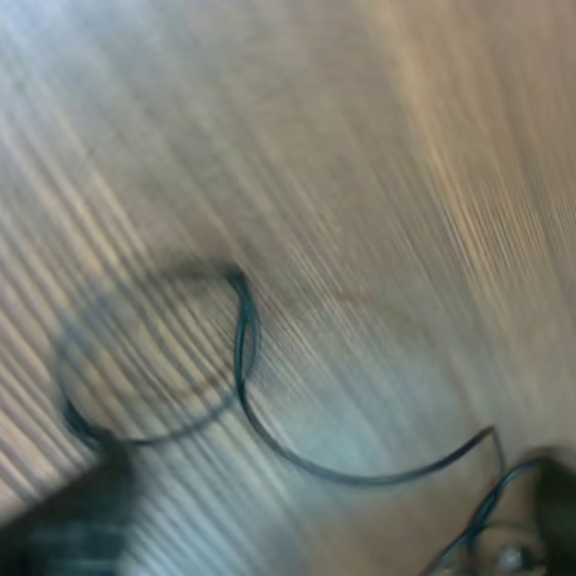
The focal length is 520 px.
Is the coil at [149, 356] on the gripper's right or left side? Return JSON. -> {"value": "left"}
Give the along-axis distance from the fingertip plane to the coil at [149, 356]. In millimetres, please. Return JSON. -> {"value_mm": 114}
